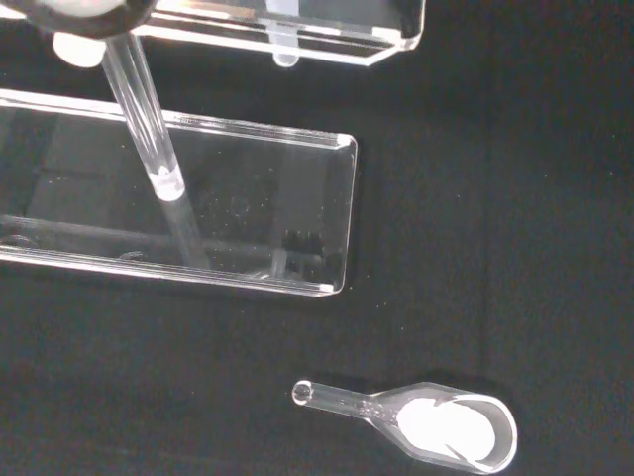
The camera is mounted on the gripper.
Camera distance of the stem at (150, 139)? -> ~27.1 cm
How far does the camera sit from the spoon at (436, 427)? -> ~28.7 cm
Where along the depth axis is the spot at (163, 338), counting from the camera? -> ~30.4 cm
Where along the depth axis is the spot at (317, 273), counting from the camera? -> ~32.1 cm
camera to the spot at (462, 257) distance pls -> ~33.1 cm
The spot at (596, 330) — depth? -> ~32.1 cm
